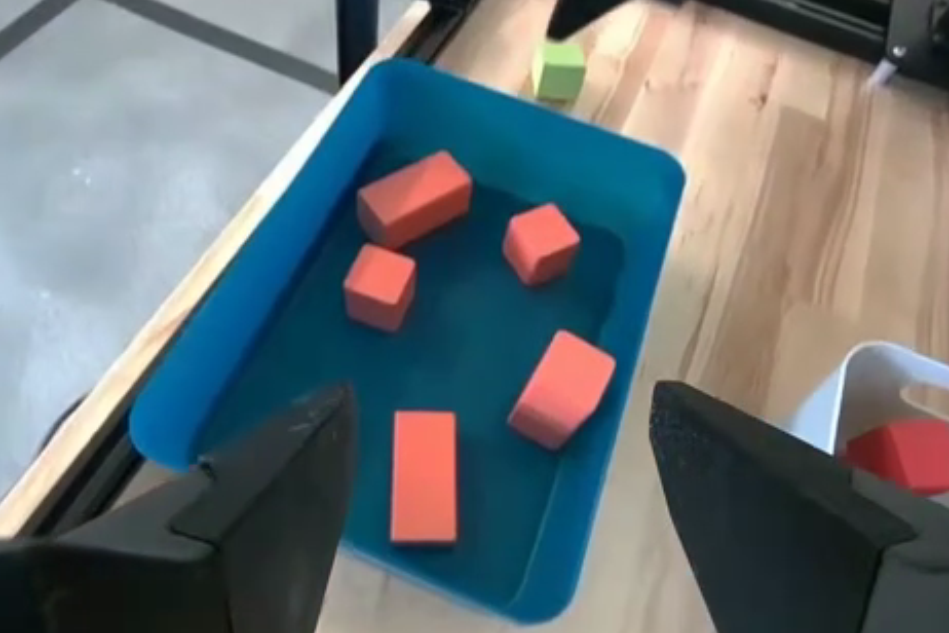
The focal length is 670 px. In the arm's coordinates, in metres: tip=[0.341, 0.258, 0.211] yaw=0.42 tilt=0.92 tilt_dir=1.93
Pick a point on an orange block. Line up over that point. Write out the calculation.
Orange block: at (407, 202)
Going straight down, the gripper lands at: (450, 598)
Gap right in the image ≈ -0.024 m
Gap up in the image ≈ 0.200 m
Image right, in the arm's axes = (cos(yaw), sin(yaw)) = (cos(0.42), sin(0.42)) = (0.913, 0.408)
Image up, in the arm's axes = (-sin(yaw), cos(yaw)) = (-0.408, 0.913)
Move = gap right × image right + gap up × image up = -0.024 × (0.913, 0.408) + 0.200 × (-0.408, 0.913) = (-0.104, 0.173) m
Target = tip + move = (0.341, 0.258) + (-0.104, 0.173) = (0.237, 0.431) m
Length of the move = √((-0.104)² + 0.173²) = 0.202 m
Already lined up (within 0.02 m)? 0.202 ≥ 0.02, so no
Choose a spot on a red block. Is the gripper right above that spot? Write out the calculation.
Red block: at (906, 449)
Going straight down, the gripper lands at: (450, 598)
Gap right in the image ≈ 0.198 m
Gap up in the image ≈ 0.056 m
Image right, in the arm's axes = (cos(yaw), sin(yaw)) = (cos(0.42), sin(0.42)) = (0.913, 0.408)
Image up, in the arm's axes = (-sin(yaw), cos(yaw)) = (-0.408, 0.913)
Move = gap right × image right + gap up × image up = 0.198 × (0.913, 0.408) + 0.056 × (-0.408, 0.913) = (0.158, 0.132) m
Target = tip + move = (0.341, 0.258) + (0.158, 0.132) = (0.499, 0.390) m
Length of the move = √(0.158² + 0.132²) = 0.206 m
Lined up (within 0.02 m)? 0.206 ≥ 0.02, so no
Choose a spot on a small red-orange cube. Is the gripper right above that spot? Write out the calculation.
Small red-orange cube: at (381, 278)
Going straight down, the gripper lands at: (450, 598)
Gap right in the image ≈ -0.036 m
Gap up in the image ≈ 0.151 m
Image right, in the arm's axes = (cos(yaw), sin(yaw)) = (cos(0.42), sin(0.42)) = (0.913, 0.408)
Image up, in the arm's axes = (-sin(yaw), cos(yaw)) = (-0.408, 0.913)
Move = gap right × image right + gap up × image up = -0.036 × (0.913, 0.408) + 0.151 × (-0.408, 0.913) = (-0.094, 0.123) m
Target = tip + move = (0.341, 0.258) + (-0.094, 0.123) = (0.247, 0.381) m
Length of the move = √((-0.094)² + 0.123²) = 0.155 m
Lined up (within 0.02 m)? 0.155 ≥ 0.02, so no
